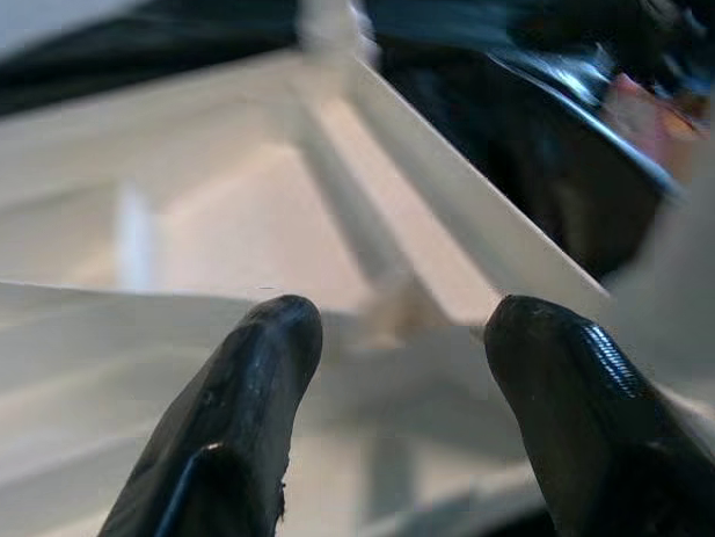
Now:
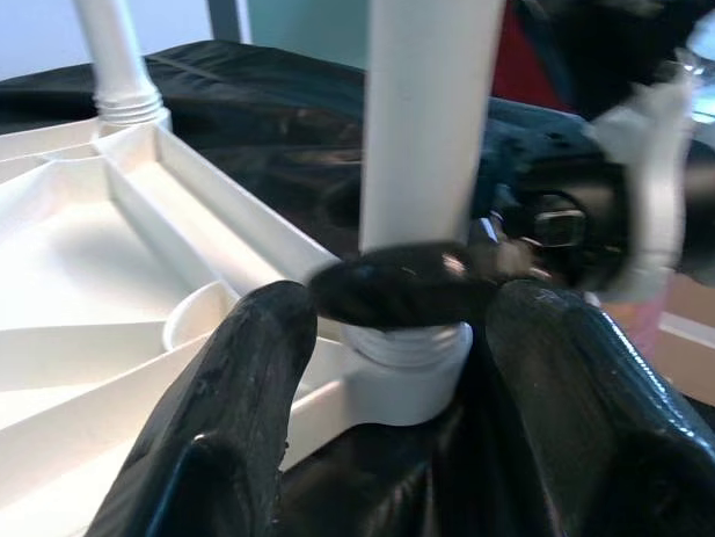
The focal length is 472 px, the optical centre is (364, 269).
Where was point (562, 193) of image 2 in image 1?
out of view
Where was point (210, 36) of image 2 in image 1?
out of view
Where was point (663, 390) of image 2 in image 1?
on the gripper
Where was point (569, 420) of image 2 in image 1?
on the gripper
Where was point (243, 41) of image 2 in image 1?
out of view
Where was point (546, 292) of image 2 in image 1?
on the gripper
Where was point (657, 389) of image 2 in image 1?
on the gripper
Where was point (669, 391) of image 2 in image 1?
on the gripper
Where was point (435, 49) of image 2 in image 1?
out of view
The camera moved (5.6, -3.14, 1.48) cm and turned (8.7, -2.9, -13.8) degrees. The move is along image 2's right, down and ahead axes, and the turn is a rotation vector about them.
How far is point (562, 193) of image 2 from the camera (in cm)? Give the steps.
Same point in image 1: out of view, so can't triangulate
Estimated depth ≈ 13.8 cm
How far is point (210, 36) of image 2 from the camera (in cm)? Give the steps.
Same point in image 1: out of view, so can't triangulate
Estimated depth ≈ 76.2 cm
